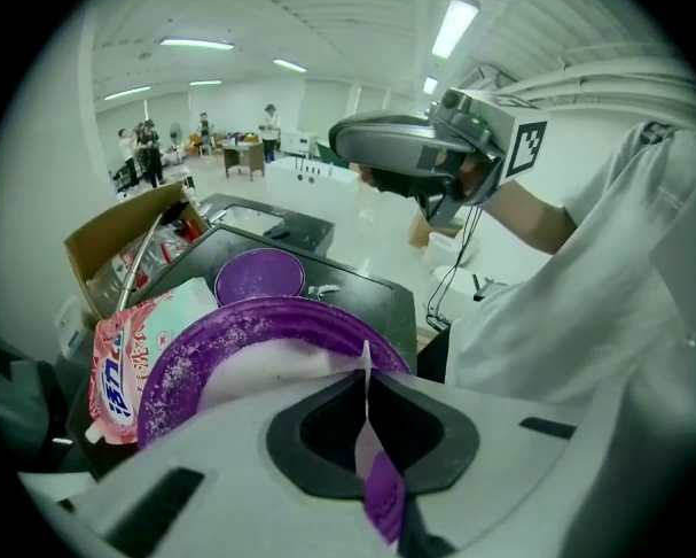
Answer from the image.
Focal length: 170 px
How big is the depth gap between the spot at pixel x=303, y=279 and the purple tub at x=205, y=350? I need it in cm. Roughly is fine. Return JSON.
Answer:
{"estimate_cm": 23}
Determine whether the spot at pixel x=342, y=225 is positioned farther from the camera than the spot at pixel x=406, y=289. Return JSON.
Answer:
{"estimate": true}
Find the distance between the spot at pixel x=227, y=198 and the camera. I need it in cm. Roughly is fine. Return JSON.
Answer:
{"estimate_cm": 108}
Which is further off, the spot at pixel x=446, y=295 or the spot at pixel x=492, y=144? Return JSON.
Answer:
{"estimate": "spot at pixel x=446, y=295"}
Any idea how far the purple tub at x=205, y=350 is from the spot at pixel x=227, y=198? I need it in cm. Roughly is fine. Return JSON.
Answer:
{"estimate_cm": 141}
Quick one: depth of the spot at pixel x=472, y=289? I need it in cm. Roughly is fine. Return JSON.
Answer:
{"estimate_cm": 151}
